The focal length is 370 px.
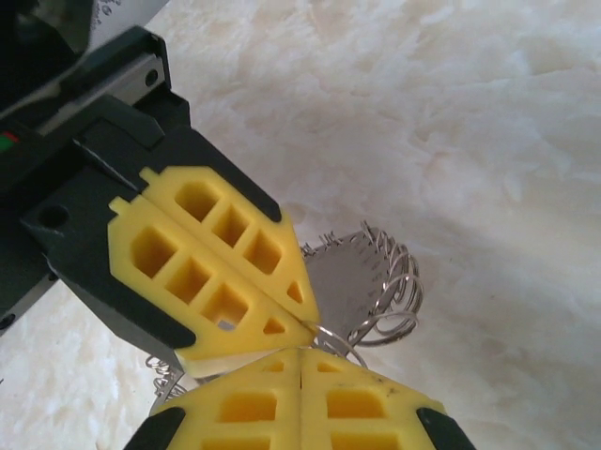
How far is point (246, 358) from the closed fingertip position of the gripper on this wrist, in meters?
0.015

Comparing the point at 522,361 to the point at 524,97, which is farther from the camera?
the point at 524,97

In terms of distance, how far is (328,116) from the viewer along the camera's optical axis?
0.958ft

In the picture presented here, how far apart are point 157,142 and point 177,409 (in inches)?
2.72

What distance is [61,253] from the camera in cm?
8.4

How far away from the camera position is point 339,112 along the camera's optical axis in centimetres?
28.9

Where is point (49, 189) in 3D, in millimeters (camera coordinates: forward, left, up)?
(93, 64, 10)

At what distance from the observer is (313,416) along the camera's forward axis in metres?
0.061

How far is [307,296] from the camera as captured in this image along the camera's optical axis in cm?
11.0

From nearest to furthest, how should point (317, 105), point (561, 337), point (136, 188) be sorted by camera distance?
1. point (136, 188)
2. point (561, 337)
3. point (317, 105)

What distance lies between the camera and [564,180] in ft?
0.615

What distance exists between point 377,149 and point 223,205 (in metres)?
0.173

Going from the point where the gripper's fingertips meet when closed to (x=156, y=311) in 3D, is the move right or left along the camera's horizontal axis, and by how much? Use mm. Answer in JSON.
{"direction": "left", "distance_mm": 35}

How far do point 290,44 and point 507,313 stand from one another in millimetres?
321

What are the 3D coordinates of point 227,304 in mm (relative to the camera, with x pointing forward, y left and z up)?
(106, 21, -22)

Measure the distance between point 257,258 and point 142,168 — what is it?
0.043 m

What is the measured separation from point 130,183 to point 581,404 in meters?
0.181

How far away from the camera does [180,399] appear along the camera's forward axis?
6.7 cm

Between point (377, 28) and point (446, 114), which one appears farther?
point (377, 28)

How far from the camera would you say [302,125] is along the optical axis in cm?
30.1

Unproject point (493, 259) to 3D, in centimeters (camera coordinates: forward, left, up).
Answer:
(18.5, -9.7, -1.5)

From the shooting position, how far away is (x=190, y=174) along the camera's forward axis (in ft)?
0.338

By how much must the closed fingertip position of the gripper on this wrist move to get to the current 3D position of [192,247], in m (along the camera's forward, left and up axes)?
(0.004, 0.029, 0.031)

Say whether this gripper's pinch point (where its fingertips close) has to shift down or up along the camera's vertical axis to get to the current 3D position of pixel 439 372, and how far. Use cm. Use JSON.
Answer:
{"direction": "down", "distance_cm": 3.2}

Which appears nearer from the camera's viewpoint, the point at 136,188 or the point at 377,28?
the point at 136,188

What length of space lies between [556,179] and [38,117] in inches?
8.81

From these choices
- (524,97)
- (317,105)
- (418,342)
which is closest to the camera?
(418,342)
